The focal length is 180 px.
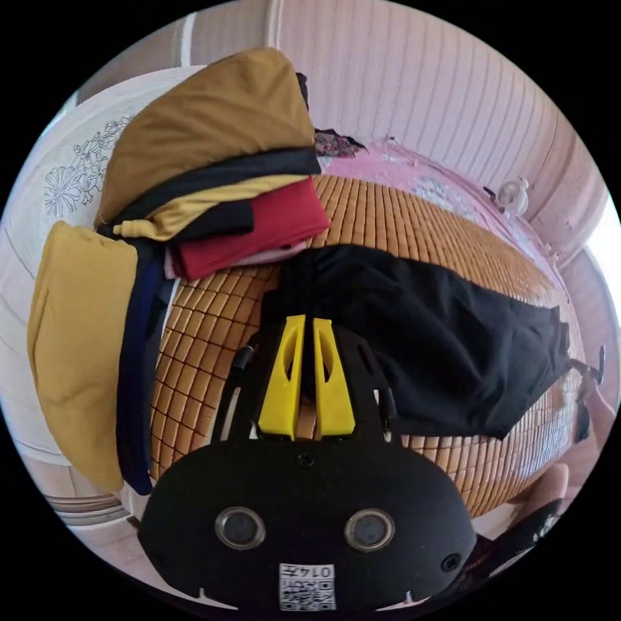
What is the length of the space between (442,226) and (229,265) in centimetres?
64.2

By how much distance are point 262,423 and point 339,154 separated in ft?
3.629

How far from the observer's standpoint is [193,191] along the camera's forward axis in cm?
17.2

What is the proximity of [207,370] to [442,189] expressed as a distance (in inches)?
47.76

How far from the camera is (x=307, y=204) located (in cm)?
29.2

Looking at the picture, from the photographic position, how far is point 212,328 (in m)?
0.280

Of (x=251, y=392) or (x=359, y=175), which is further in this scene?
(x=359, y=175)

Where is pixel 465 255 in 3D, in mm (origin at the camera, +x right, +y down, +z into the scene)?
(459, -183, 412)

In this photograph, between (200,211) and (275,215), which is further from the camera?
(275,215)

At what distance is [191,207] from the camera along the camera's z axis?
0.181 metres

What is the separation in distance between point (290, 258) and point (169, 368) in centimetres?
29.0

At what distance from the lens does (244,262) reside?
30.0 centimetres

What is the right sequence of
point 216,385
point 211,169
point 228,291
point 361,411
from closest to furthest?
point 361,411
point 211,169
point 216,385
point 228,291

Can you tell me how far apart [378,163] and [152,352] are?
1.176 meters

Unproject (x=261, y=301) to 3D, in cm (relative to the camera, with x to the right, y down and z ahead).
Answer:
(-8.3, -2.5, 29.1)

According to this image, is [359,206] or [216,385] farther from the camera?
[359,206]

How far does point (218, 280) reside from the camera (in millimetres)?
324

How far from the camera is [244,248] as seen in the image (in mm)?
260

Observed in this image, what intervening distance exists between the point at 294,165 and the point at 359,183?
0.461 metres

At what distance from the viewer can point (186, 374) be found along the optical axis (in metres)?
0.241

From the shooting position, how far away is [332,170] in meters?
0.614

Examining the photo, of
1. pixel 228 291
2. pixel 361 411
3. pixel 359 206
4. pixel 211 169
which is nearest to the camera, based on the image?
pixel 361 411

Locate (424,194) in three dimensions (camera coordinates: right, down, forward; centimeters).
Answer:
(48.8, -52.8, 59.5)
